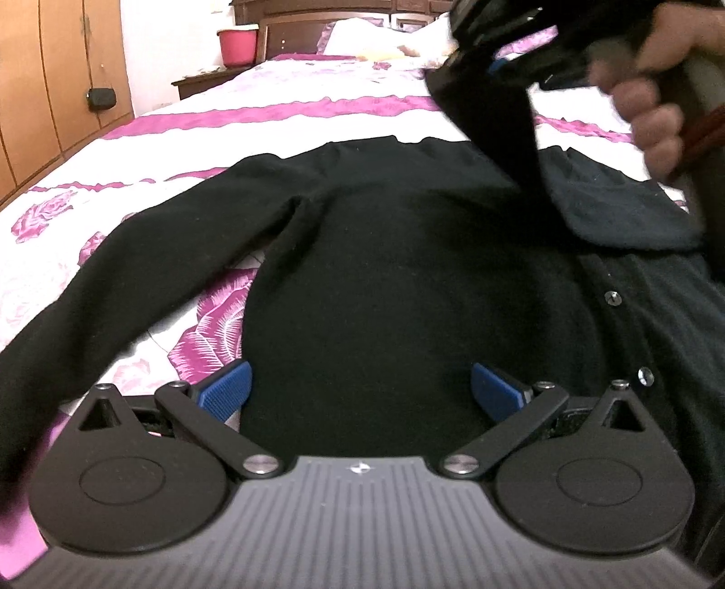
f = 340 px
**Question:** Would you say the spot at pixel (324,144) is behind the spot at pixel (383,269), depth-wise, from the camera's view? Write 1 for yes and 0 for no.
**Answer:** 1

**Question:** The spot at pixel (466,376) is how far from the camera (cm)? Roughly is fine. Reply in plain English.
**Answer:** About 14 centimeters.

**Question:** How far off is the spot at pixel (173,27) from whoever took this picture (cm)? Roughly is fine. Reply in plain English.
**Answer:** 154 centimeters or so.

